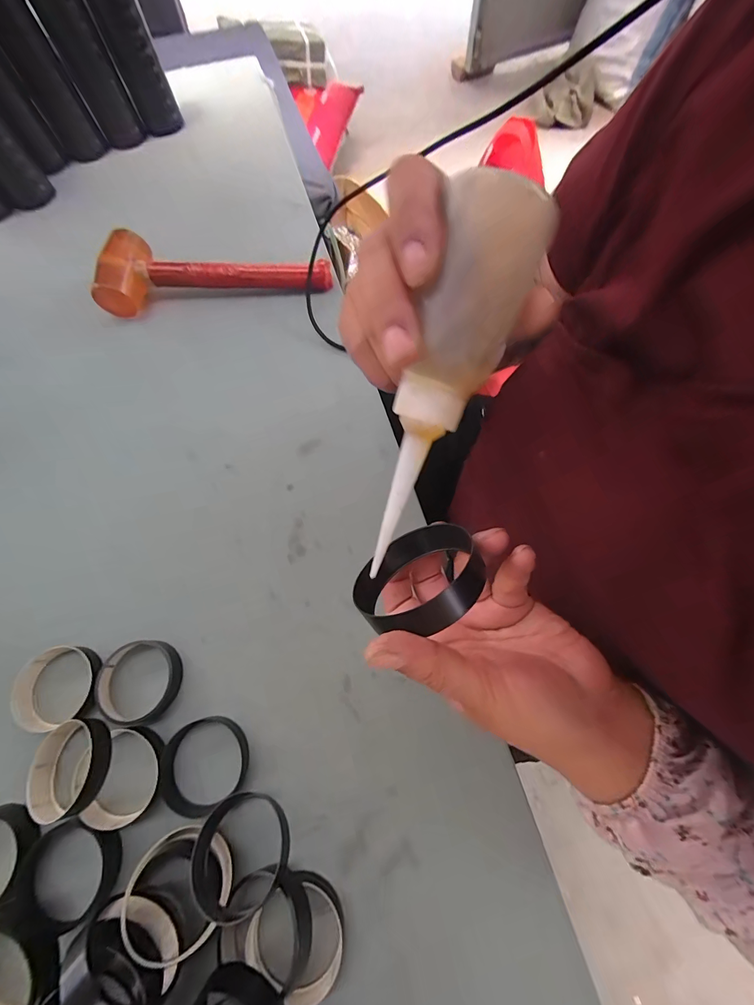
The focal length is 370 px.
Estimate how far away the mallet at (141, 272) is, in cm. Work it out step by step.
Edge pixels: (98, 256), (329, 290)
Actual size ≈ 32.3 cm
Apparent size = √((329 - 98)² + (290 - 256)²) = 233 px
Distance from the camera = focal length · actual size / apparent size = 370 · 32.3 / 233 = 51.3 cm
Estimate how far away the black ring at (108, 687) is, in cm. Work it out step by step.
Edge pixels: (95, 682), (182, 682)
Actual size ≈ 8.0 cm
Apparent size = 182 - 95 = 87 px
Distance from the camera = focal length · actual size / apparent size = 370 · 8.0 / 87 = 34.0 cm
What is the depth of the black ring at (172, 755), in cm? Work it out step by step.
Edge pixels: (204, 717), (203, 817)
Actual size ≈ 8.6 cm
Apparent size = √((204 - 203)² + (817 - 717)²) = 100 px
Distance from the camera = focal length · actual size / apparent size = 370 · 8.6 / 100 = 31.8 cm
